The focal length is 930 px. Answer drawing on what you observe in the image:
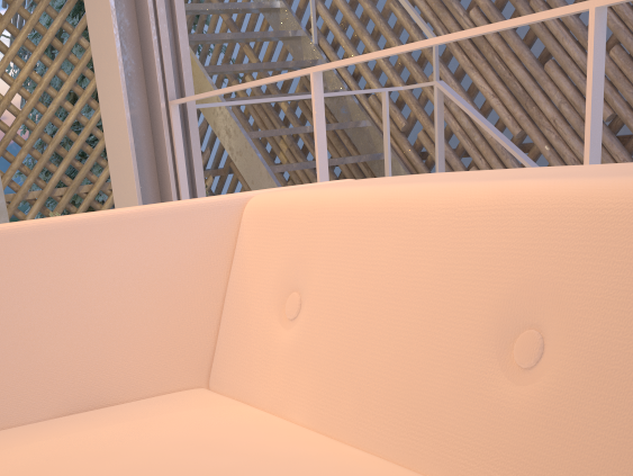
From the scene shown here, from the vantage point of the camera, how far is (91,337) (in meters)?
0.73

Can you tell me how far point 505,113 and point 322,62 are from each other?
860mm

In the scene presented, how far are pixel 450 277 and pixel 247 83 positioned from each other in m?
1.26

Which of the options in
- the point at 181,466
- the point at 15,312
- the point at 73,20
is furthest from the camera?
the point at 73,20

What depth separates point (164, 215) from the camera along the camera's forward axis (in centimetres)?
76

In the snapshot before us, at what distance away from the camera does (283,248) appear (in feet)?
2.34

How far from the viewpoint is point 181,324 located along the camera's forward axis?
2.51 feet

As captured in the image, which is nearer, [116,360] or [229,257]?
[116,360]

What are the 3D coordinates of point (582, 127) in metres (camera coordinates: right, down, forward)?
(0.73, -0.27, 2.84)

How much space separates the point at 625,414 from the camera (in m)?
0.42

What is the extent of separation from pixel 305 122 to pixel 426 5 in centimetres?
82

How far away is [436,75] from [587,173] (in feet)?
9.00

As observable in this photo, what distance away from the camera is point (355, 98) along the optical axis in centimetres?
356

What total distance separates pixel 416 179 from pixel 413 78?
282cm

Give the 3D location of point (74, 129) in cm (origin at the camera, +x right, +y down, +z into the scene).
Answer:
(-133, -56, 544)

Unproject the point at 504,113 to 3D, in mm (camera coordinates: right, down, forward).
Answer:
(554, -340, 3057)

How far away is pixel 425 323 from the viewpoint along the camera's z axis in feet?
1.81

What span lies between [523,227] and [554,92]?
2.49 metres

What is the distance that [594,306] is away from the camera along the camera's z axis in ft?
1.48

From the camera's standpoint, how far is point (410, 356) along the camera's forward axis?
556 mm

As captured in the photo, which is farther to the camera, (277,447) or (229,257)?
(229,257)

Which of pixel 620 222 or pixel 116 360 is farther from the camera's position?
pixel 116 360

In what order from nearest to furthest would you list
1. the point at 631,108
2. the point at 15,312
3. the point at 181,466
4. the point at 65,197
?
the point at 181,466
the point at 15,312
the point at 631,108
the point at 65,197
